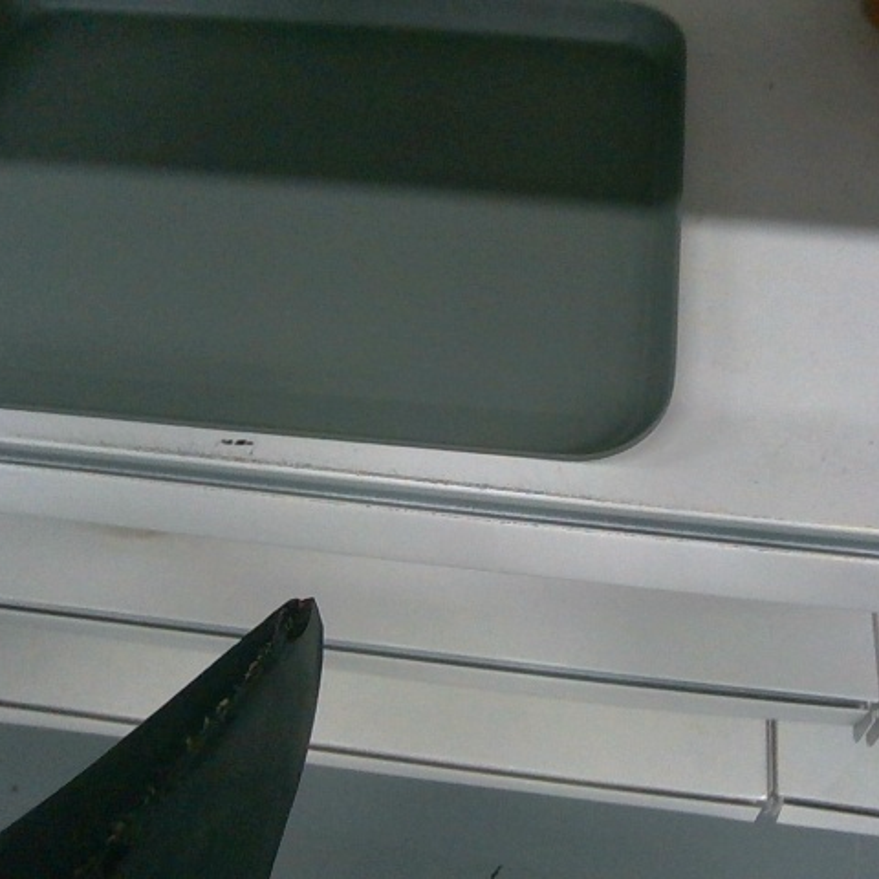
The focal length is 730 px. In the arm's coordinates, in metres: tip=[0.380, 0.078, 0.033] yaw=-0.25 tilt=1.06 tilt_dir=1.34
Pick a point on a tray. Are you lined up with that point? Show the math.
Tray: at (374, 220)
Spot straight below the gripper: (582, 750)
Gap right in the image ≈ -0.086 m
Gap up in the image ≈ 0.204 m
Image right, in the arm's axes = (cos(yaw), sin(yaw)) = (cos(-0.25), sin(-0.25)) = (0.969, -0.247)
Image up, in the arm's axes = (-sin(yaw), cos(yaw)) = (0.247, 0.969)
Move = gap right * image right + gap up * image up = -0.086 * (0.969, -0.247) + 0.204 * (0.247, 0.969) = (-0.033, 0.219) m
New position = tip + move = (0.380, 0.078) + (-0.033, 0.219) = (0.347, 0.297) m
Distance to move = sqrt((-0.033)^2 + 0.219^2) = 0.221 m
Lined up (within 0.02 m)? 0.221 >= 0.02, so no
